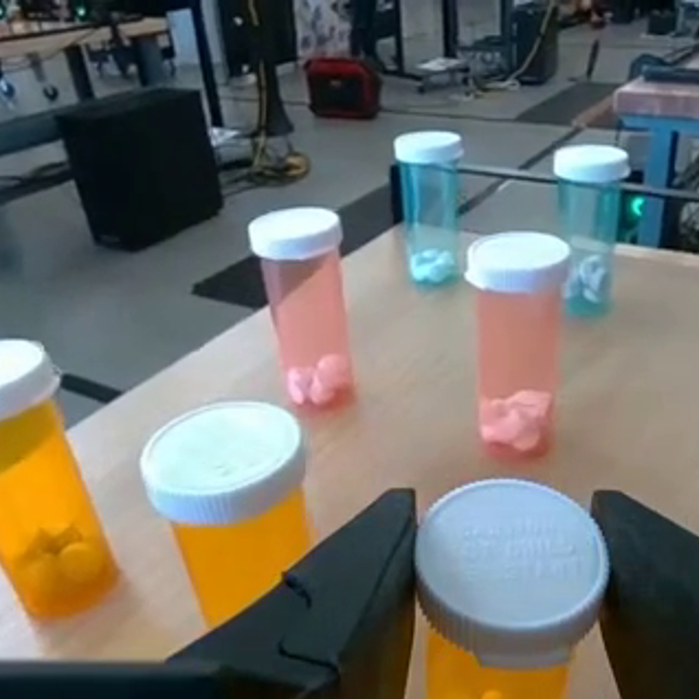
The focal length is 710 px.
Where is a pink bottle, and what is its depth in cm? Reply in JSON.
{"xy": [297, 234], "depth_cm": 20.8}
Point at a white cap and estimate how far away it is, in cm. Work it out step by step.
Pixel: (513, 550)
Edge pixels: (512, 480), (512, 667)
Span in pixels = 667 − 480 = 187 px
True span ≈ 2.7 cm
Depth = focal length × true span ÷ span in pixels = 710 × 2.7 ÷ 187 = 10.3 cm
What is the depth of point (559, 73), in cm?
545.4
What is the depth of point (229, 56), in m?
4.360
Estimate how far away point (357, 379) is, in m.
0.250
